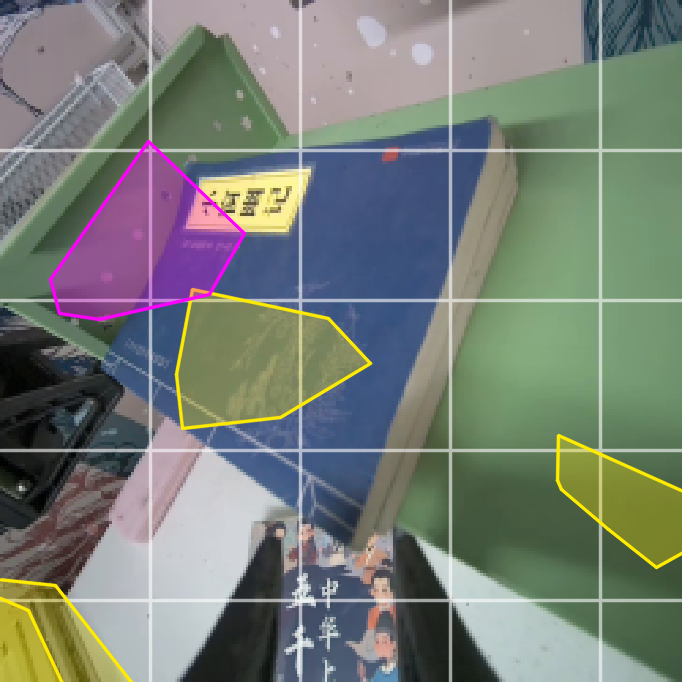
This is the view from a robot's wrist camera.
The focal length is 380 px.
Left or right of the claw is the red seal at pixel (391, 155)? That's right.
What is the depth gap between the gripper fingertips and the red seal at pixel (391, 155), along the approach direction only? That'd be 9.4cm.
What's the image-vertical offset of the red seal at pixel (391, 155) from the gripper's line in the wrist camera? Jog 7.9cm up.
